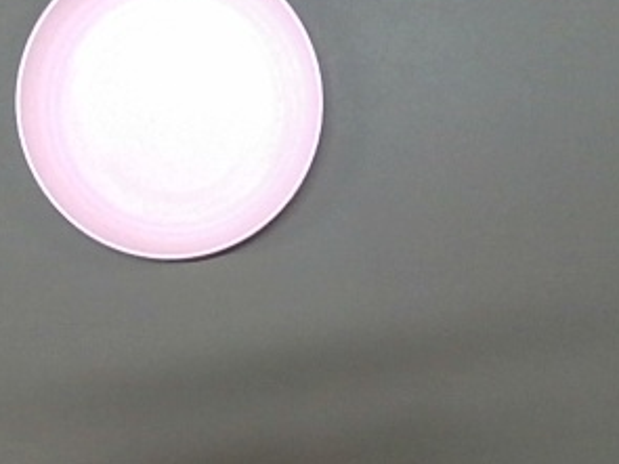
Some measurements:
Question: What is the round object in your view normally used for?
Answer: Holding or serving food

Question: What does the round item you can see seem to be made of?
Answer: Probably plastic or ceramic

Question: Work out how far the surface at <238, 240> is from the camera's viewpoint. Answer in millimeters.
Answer: about 535 millimetres

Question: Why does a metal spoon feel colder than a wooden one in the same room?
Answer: Metal conducts heat away from your hand faster than wood does.

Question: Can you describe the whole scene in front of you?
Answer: A round, pale pink plate sits at the upper left on a plain grey surface, with its top edge cut off by the frame. Its middle looks bright white from strong light, and the rest of the surface is empty apart from soft shadows.

Question: Along the viewing direction, how far away is the pink plate at <173, 106>? Answer in millimeters.
Answer: about 532 millimetres

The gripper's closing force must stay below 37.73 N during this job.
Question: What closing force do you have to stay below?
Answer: I have to keep the closing force below 37.73 N.

